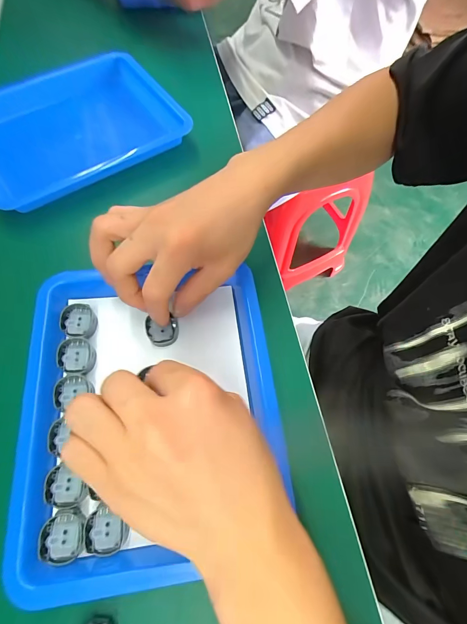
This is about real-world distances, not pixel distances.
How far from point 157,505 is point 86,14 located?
0.688m

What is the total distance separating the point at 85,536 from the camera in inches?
7.70

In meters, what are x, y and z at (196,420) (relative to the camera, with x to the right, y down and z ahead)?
(-0.017, 0.050, 0.142)

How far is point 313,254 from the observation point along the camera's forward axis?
4.116 ft

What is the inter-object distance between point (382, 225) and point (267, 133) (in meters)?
0.899

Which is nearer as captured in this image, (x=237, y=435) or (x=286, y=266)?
(x=237, y=435)

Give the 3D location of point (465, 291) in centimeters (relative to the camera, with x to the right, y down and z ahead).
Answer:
(16.6, -1.4, 22.4)

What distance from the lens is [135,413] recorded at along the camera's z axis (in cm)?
14.6

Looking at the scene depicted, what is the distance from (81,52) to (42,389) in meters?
0.608

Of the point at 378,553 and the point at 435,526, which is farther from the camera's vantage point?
the point at 378,553

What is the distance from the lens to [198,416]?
143 millimetres

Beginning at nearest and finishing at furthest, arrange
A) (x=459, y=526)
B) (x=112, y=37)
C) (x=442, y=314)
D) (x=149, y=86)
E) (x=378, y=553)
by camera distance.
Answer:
(x=459, y=526)
(x=442, y=314)
(x=378, y=553)
(x=149, y=86)
(x=112, y=37)

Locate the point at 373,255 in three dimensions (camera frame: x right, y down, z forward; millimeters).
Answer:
(535, -214, 1196)

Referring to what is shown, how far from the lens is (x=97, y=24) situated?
50.6 centimetres

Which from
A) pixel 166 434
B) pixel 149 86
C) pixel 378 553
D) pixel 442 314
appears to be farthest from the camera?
pixel 149 86

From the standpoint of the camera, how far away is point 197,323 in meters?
0.266

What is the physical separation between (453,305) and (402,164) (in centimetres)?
15.8

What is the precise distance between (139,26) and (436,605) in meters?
0.809

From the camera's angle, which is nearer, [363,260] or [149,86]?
[149,86]

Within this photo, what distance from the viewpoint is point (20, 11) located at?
509 mm

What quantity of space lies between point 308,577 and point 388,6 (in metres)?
0.704

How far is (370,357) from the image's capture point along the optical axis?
365mm

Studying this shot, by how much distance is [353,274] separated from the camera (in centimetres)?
115.3
